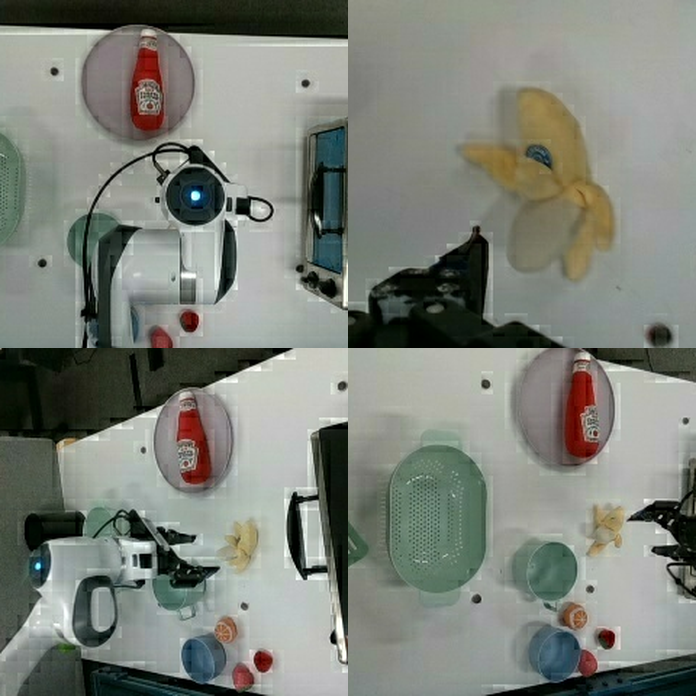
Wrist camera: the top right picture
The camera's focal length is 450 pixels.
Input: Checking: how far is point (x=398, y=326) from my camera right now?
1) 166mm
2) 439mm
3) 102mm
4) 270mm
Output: 3
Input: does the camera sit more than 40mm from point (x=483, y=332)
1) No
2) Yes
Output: 2
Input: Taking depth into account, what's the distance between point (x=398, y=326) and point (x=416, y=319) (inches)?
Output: 0.2in
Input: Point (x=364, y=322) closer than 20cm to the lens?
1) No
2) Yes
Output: 2
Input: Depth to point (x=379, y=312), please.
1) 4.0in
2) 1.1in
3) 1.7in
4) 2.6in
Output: 1
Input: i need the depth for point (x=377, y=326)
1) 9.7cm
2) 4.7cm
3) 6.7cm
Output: 1
